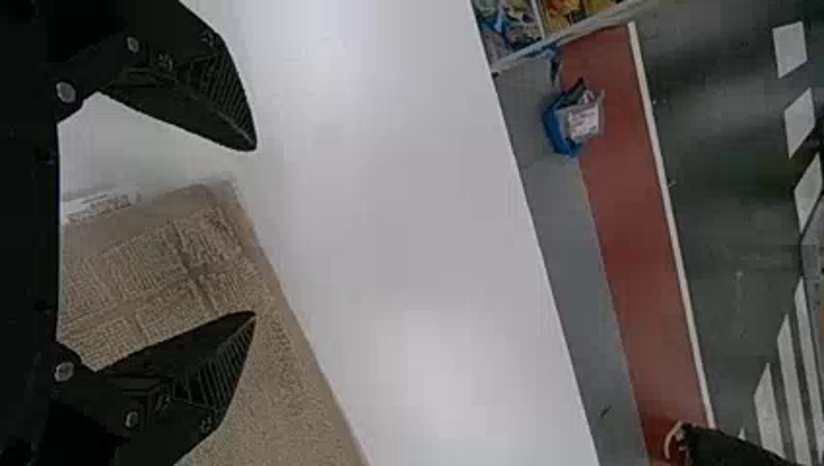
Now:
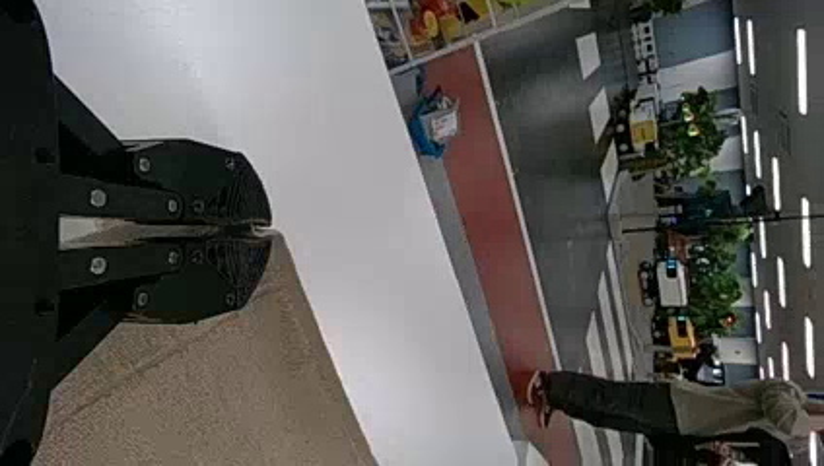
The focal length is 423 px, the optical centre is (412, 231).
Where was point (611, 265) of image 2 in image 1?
[800, 309]
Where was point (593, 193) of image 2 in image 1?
[781, 218]
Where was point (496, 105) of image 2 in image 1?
[652, 105]
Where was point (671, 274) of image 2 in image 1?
out of view
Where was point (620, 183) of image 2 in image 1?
[821, 209]
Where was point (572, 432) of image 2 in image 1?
out of view
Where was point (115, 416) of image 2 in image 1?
out of view
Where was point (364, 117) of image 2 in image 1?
[414, 22]
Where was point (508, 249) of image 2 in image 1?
[653, 272]
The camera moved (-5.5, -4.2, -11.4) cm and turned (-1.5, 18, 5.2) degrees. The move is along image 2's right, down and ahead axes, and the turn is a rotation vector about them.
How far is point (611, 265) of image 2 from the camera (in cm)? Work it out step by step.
In image 1: (800, 309)
Lens distortion: small
Without the rotation = (800, 309) rotated by (1.5, -18, -5.2) degrees = (608, 261)
Parallax in y = 261 - 265 = -4 px, too small to triangulate
Estimated depth: about 590.6 cm
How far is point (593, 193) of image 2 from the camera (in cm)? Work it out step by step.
In image 1: (781, 218)
Lens distortion: small
Without the rotation = (781, 218) rotated by (1.5, -18, -5.2) degrees = (590, 188)
Parallax in y = 188 - 193 = -5 px, too small to triangulate
Estimated depth: about 544.5 cm
